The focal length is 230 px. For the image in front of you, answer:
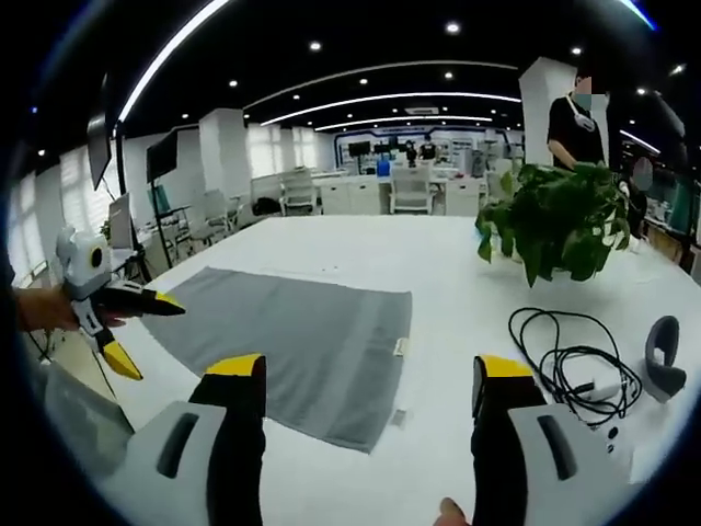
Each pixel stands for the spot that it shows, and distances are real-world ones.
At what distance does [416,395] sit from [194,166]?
18.886 feet

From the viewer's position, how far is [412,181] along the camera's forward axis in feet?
8.72

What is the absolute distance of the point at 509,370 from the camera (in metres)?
0.08

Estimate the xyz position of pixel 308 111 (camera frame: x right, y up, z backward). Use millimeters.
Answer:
(-1362, 3657, -4912)

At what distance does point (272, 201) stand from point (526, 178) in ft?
9.22

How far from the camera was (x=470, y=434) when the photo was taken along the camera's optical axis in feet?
0.63

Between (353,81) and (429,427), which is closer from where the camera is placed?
(429,427)

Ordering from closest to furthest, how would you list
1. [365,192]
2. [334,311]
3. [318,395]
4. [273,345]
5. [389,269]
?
[318,395] → [273,345] → [334,311] → [389,269] → [365,192]

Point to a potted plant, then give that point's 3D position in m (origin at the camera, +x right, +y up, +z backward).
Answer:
[560, 225], at (0.337, 0.053, -0.286)

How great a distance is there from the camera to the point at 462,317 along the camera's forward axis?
0.40 meters

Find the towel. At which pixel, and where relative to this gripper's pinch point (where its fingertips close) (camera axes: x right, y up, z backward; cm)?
[306,330], offset (-11.5, -8.1, -27.9)

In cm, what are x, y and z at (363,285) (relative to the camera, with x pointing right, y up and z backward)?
(0.1, -6.7, -54.0)

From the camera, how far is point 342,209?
9.866 ft

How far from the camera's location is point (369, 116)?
5.58 meters

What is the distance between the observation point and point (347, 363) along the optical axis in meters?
0.33

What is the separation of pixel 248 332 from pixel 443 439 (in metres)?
0.38

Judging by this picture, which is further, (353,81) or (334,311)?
(353,81)

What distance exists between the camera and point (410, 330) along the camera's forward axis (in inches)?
15.18

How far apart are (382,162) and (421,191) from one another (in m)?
1.10

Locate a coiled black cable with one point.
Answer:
(569,356)
